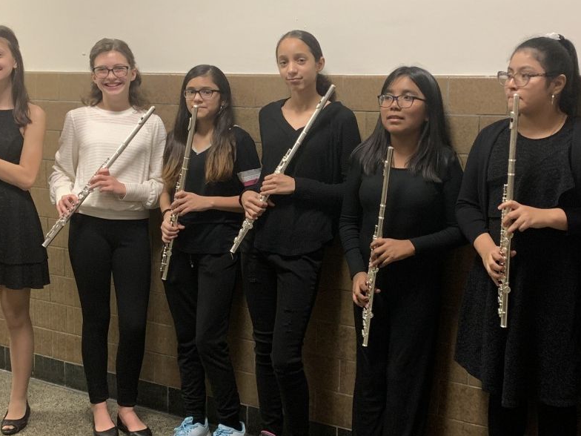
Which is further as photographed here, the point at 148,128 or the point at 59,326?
the point at 59,326

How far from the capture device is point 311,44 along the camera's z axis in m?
2.34

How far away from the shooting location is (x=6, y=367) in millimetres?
3627

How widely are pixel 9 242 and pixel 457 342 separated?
177cm

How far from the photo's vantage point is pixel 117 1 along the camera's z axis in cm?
298

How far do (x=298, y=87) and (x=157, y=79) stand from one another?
0.82m

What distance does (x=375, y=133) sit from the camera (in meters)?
2.22

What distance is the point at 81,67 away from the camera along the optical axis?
10.3 feet

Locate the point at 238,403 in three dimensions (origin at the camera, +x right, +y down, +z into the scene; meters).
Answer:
(-0.20, 0.73, 2.70)

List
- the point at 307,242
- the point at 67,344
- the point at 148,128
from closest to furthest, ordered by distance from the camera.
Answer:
the point at 307,242
the point at 148,128
the point at 67,344

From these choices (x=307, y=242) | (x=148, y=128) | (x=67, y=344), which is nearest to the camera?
(x=307, y=242)

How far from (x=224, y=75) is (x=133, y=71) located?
406 mm

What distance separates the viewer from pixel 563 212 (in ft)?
5.97

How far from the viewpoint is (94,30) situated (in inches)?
121

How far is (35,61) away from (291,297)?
1.82 meters

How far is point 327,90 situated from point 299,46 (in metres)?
0.21

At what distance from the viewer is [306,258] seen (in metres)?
2.36

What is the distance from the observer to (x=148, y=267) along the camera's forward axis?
2.78 m

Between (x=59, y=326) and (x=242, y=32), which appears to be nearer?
(x=242, y=32)

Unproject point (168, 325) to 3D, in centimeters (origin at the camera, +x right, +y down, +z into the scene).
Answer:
(-54, 48, 307)

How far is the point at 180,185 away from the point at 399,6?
3.37 feet

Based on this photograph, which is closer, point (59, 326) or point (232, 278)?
point (232, 278)

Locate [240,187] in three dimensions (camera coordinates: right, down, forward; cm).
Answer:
(-19, -11, 258)
